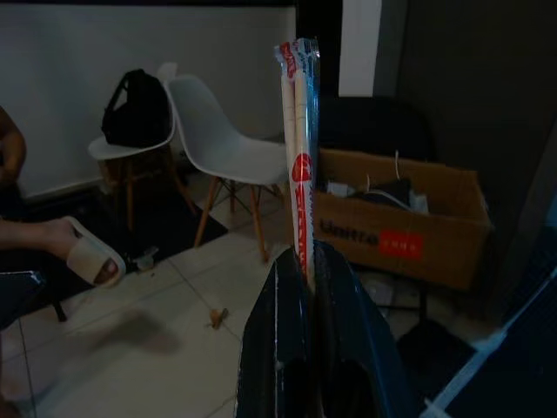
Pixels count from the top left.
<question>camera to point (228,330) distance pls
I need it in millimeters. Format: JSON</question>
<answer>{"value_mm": 1123}</answer>
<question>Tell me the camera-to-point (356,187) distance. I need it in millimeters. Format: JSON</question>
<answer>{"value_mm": 1019}</answer>
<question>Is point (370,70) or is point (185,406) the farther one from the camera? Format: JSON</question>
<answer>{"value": "point (370,70)"}</answer>
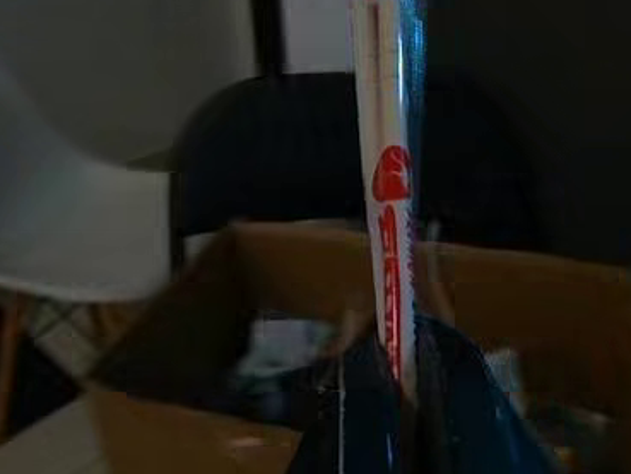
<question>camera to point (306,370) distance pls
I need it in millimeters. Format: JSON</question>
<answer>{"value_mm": 680}</answer>
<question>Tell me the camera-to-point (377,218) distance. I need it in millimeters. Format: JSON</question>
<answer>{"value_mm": 98}</answer>
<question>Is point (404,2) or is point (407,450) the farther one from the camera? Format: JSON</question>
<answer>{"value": "point (404,2)"}</answer>
